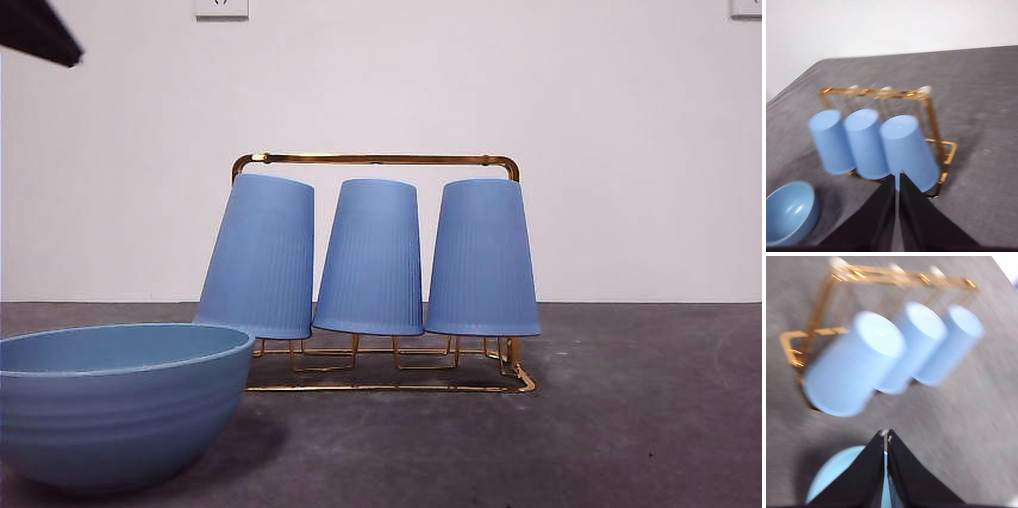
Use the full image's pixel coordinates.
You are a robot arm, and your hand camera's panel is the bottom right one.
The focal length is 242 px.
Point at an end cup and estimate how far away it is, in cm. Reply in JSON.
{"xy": [852, 371], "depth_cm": 24.7}
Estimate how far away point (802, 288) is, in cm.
42.2
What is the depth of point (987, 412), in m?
0.50
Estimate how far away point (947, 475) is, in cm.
38.1
